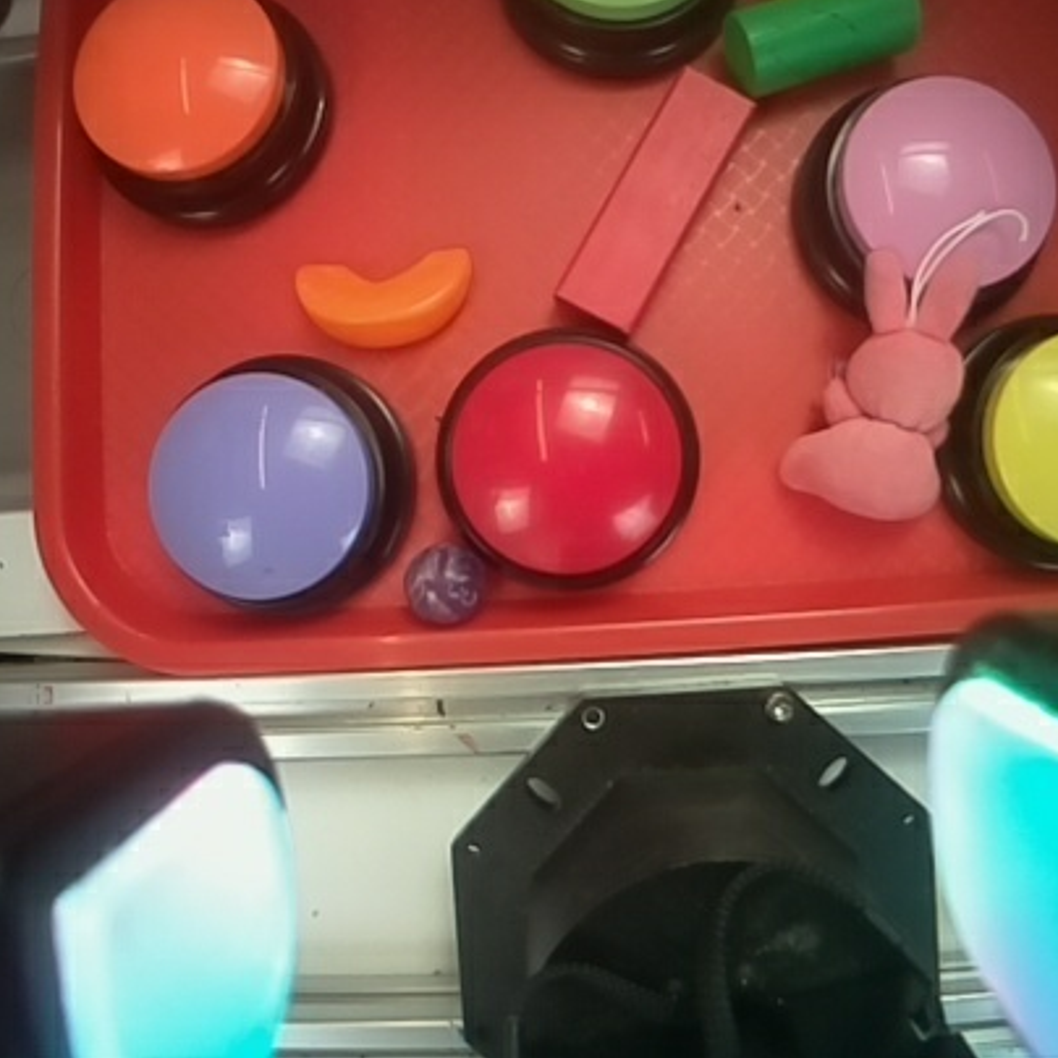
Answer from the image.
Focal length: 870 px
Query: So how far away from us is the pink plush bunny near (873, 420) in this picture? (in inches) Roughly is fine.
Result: 11 in
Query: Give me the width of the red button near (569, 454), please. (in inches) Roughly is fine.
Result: 3 in
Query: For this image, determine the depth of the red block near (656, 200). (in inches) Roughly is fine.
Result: 11 in
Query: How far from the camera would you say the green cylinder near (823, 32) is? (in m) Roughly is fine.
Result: 0.28 m
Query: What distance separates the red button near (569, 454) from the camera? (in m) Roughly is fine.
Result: 0.26 m
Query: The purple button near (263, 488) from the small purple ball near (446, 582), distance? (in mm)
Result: 63 mm
